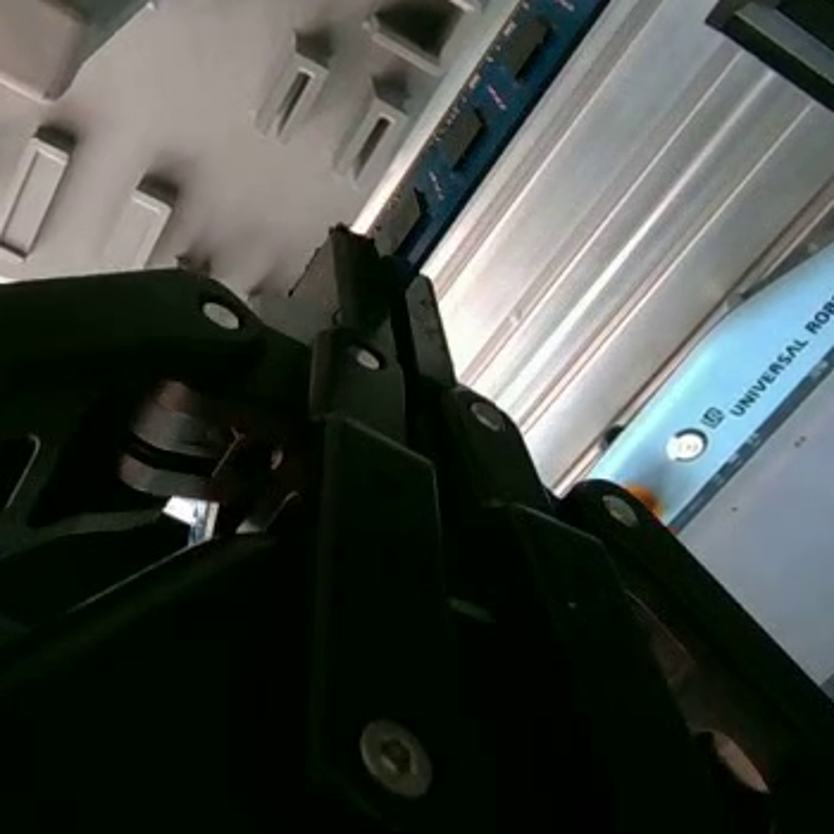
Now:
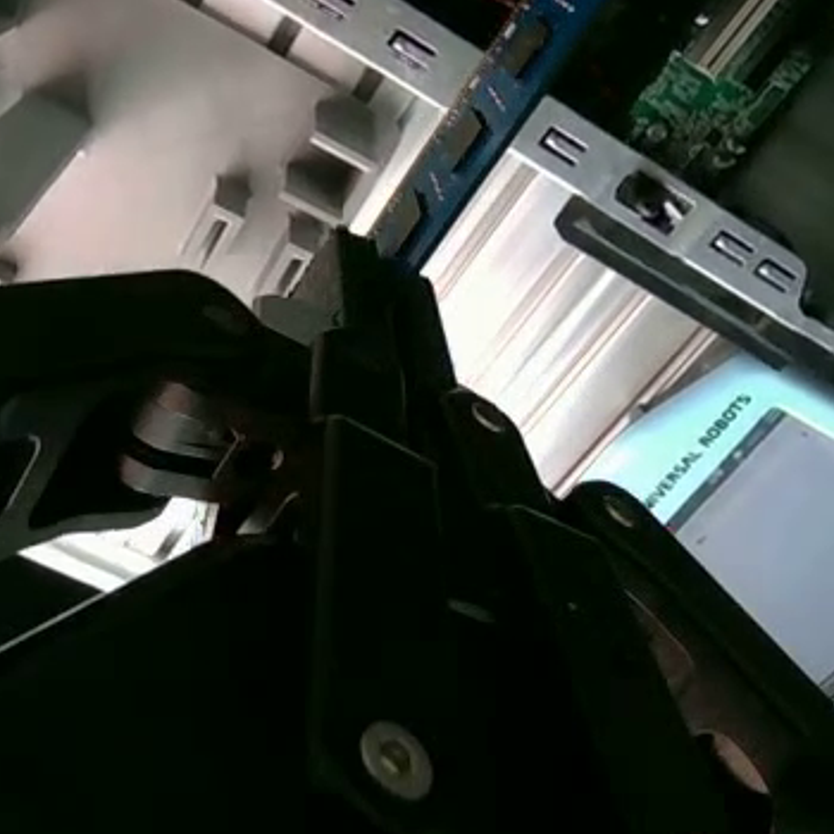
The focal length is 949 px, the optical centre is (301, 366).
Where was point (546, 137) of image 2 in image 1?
out of view
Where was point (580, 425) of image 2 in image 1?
[671, 319]
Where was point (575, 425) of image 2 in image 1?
[666, 319]
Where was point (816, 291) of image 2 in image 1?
out of view
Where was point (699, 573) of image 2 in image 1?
on the gripper
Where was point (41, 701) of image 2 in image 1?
on the gripper
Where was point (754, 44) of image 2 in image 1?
out of view
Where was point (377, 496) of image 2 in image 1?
on the gripper
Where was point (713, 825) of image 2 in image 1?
on the gripper
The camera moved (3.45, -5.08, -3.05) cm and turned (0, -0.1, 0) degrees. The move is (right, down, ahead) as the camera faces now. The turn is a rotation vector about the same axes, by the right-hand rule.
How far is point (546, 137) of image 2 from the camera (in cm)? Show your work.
In image 1: out of view, so can't triangulate
Depth ~ 22.7 cm
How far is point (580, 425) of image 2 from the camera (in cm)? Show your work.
In image 1: (671, 319)
Lens distortion: small
Without the rotation = (671, 319) rotated by (0, 0.1, 0) degrees = (673, 319)
Parallax in y = 319 - 425 = -106 px
Pixels from centre = 319 - 366 = -47 px
Depth = (focal length * move down - pixels from centre * move ahead) / parallax = (949 * (-5.08) - (-47) * (-3.05)) / (-106) = (-4820.92 - 143.35) / (-106) = -4964.27 / (-106) = 46.8 cm
